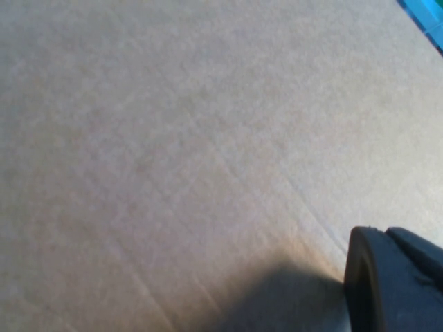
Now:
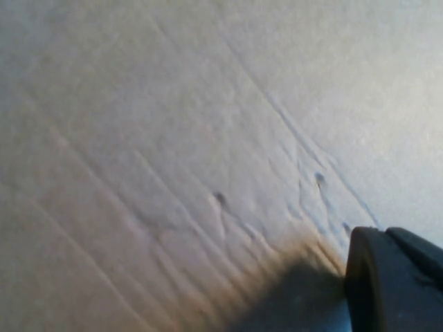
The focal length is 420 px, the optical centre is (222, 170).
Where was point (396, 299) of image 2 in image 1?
on the gripper
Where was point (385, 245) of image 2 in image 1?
on the gripper
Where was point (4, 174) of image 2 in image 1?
out of view
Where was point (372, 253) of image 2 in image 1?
on the gripper
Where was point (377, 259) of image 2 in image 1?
on the gripper
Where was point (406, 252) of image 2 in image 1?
on the gripper
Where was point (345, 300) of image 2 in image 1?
on the gripper
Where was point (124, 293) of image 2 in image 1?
out of view
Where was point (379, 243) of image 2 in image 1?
on the gripper
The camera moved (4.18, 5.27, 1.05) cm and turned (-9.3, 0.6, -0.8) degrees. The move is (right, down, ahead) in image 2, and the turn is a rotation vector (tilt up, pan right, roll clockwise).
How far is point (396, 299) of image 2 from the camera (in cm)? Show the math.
Same point in image 1: it moves with the camera, so can't triangulate
Depth by eye: about 8.1 cm
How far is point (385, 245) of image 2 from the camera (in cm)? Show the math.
Same point in image 1: it moves with the camera, so can't triangulate
Depth by eye: about 10.4 cm
